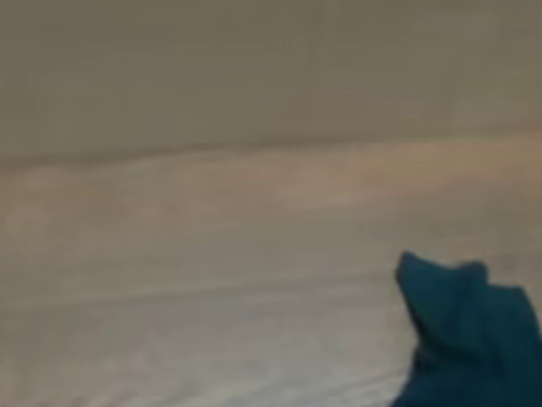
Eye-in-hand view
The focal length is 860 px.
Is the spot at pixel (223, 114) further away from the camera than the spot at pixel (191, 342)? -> Yes
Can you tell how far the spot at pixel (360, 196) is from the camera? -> Around 811 millimeters
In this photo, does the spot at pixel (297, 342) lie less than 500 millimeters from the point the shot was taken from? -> No
